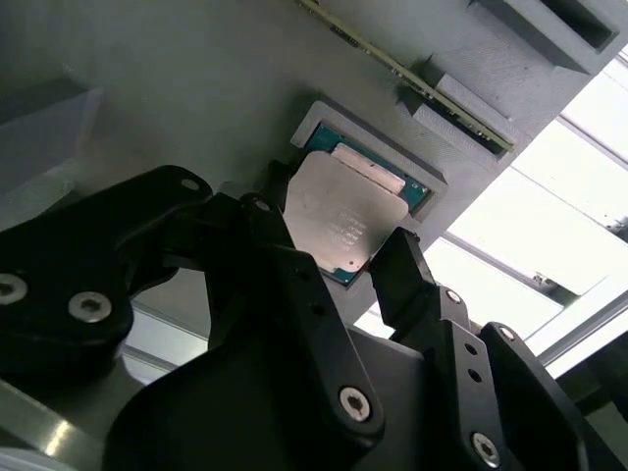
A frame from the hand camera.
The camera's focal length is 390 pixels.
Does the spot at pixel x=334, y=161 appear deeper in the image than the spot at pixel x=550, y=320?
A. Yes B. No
B
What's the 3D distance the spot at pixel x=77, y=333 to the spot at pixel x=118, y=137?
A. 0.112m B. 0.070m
A
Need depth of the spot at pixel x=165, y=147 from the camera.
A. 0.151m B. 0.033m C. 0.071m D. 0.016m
A
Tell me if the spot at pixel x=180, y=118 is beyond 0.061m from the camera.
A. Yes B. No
A
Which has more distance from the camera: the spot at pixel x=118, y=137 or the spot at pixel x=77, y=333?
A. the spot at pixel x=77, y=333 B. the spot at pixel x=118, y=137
B
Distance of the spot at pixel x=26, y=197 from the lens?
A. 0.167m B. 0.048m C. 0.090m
A
